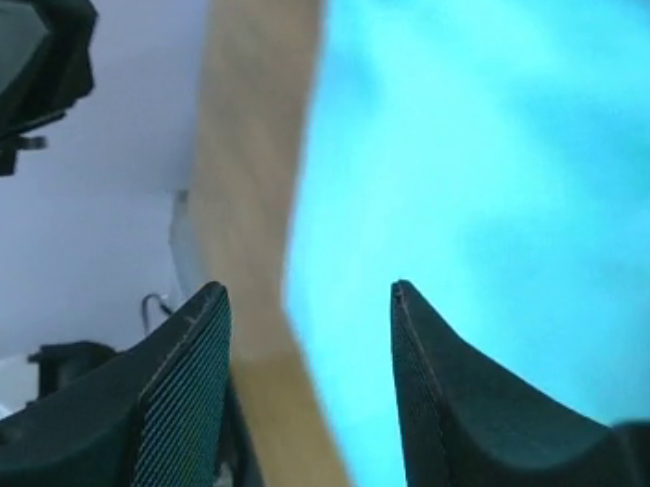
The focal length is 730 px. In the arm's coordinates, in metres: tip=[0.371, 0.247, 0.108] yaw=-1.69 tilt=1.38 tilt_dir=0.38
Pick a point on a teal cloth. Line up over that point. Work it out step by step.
Teal cloth: pixel (630, 204)
Going straight down, the gripper lands at: (565, 295)
Gap right in the picture ~ 0.020 m
Gap up in the picture ~ 0.019 m
Picture right, in the arm's axes = (cos(yaw), sin(yaw)) = (cos(-1.69), sin(-1.69)) = (-0.119, -0.993)
Picture up, in the arm's axes = (-sin(yaw), cos(yaw)) = (0.993, -0.119)
Move = gap right * picture right + gap up * picture up = 0.020 * (-0.119, -0.993) + 0.019 * (0.993, -0.119) = (0.016, -0.022) m
Goal = tip + move = (0.371, 0.247) + (0.016, -0.022) = (0.387, 0.225) m
Length of the move = sqrt(0.016**2 + (-0.022)**2) = 0.027 m
Lined up already (within 0.02 m)? 0.027 >= 0.02, so no
